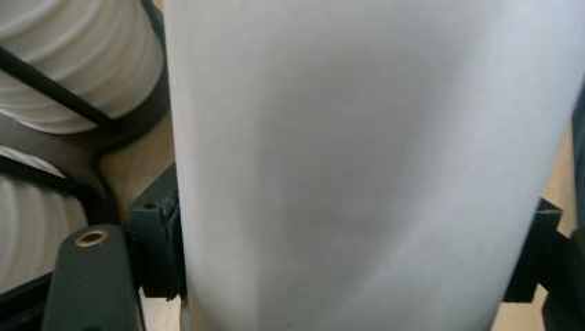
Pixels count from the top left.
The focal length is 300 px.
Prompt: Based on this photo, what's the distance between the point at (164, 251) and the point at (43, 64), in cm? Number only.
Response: 9.2

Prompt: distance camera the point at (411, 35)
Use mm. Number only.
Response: 41

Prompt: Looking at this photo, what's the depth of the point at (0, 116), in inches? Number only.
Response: 6.2

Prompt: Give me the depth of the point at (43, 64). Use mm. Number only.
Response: 108

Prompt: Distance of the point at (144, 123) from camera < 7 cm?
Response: no

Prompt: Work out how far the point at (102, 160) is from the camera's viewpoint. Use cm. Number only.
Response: 16.6

